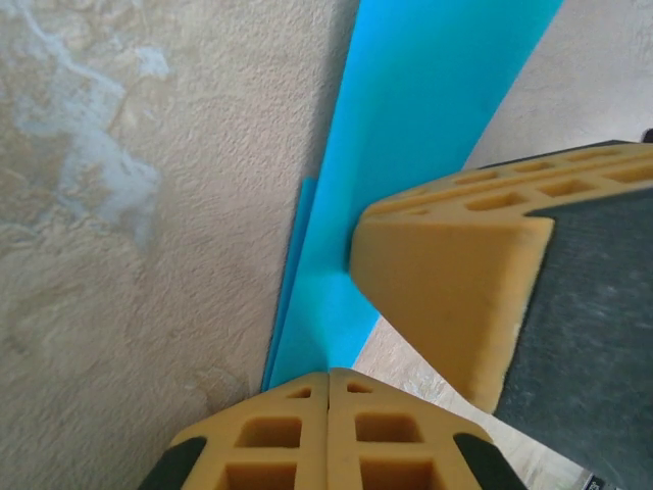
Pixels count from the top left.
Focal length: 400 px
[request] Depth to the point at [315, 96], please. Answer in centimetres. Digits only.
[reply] 7.7
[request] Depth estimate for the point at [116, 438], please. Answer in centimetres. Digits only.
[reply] 6.4
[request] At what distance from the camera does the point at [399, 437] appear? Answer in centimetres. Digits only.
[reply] 7.3
